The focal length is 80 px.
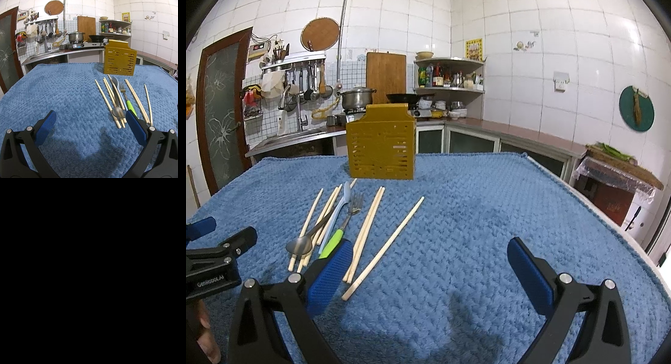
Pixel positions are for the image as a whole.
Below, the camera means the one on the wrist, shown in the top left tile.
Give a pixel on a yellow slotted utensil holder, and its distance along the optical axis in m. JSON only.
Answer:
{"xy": [119, 60], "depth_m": 0.350}

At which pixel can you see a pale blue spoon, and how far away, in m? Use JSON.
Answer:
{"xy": [115, 82], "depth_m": 0.294}

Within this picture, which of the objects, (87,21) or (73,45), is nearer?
(73,45)

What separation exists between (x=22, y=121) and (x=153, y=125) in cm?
34.1

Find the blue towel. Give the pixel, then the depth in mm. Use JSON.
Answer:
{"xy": [63, 96], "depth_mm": 259}

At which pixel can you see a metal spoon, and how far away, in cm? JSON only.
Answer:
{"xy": [117, 109], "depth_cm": 18.8}

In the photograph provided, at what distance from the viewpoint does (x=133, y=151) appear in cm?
11.1

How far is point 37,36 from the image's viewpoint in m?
1.038

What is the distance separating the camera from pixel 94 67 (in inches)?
17.89

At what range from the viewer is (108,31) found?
60.09 inches

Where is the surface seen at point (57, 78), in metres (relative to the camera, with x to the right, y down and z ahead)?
(-0.142, -0.047, 0.362)

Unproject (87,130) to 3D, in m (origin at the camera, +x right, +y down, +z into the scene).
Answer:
(-0.003, 0.086, 0.163)

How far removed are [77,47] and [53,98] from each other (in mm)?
1036

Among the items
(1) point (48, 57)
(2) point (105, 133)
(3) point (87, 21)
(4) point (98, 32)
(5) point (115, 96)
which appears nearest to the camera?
(2) point (105, 133)

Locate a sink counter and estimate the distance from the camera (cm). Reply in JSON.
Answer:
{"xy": [46, 55], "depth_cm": 97.6}

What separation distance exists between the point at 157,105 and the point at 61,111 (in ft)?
0.967

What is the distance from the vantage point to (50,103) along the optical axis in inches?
9.07

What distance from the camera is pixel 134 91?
262mm

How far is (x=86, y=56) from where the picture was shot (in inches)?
48.67

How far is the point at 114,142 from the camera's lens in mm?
136

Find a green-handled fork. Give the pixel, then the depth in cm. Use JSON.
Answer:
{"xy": [129, 103], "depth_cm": 21.4}

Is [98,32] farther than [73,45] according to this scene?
Yes

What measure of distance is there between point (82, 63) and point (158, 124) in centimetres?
50.9
